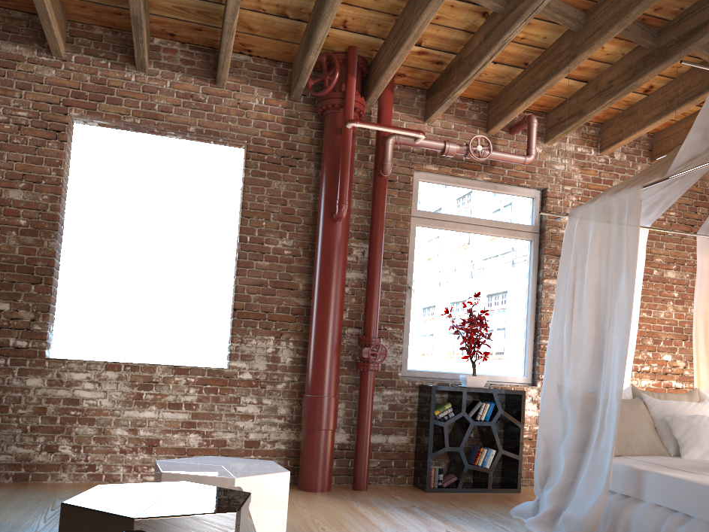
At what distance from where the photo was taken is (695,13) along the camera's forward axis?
440cm

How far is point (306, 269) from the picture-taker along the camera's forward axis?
17.7 feet

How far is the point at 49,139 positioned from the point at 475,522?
160 inches

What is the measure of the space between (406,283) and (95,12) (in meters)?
3.08

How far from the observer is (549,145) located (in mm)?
6128

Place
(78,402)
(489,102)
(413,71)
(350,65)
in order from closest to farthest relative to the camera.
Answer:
1. (78,402)
2. (350,65)
3. (413,71)
4. (489,102)

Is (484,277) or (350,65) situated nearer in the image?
(350,65)

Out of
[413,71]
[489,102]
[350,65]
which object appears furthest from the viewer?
[489,102]

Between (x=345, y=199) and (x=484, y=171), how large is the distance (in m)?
1.53

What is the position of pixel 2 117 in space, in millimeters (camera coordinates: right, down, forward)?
(-2521, -1056, 4970)

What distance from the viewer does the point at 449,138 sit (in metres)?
5.87

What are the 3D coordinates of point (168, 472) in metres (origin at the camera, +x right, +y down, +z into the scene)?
(-0.74, 0.83, 2.62)

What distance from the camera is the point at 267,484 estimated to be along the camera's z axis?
270 centimetres

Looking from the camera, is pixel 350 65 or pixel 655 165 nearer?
pixel 655 165

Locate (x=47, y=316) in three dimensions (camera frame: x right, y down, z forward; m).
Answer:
(-2.21, 0.37, 4.86)

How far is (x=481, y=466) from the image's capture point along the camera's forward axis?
5.26 m

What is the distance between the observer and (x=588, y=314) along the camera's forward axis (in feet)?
13.5

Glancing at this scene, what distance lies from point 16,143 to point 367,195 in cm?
264

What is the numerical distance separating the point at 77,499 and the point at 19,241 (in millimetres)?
3338

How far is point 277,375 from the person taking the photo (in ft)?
17.1

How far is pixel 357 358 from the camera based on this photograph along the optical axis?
17.7 ft

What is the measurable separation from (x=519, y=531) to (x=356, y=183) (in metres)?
3.02

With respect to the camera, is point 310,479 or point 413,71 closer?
point 310,479
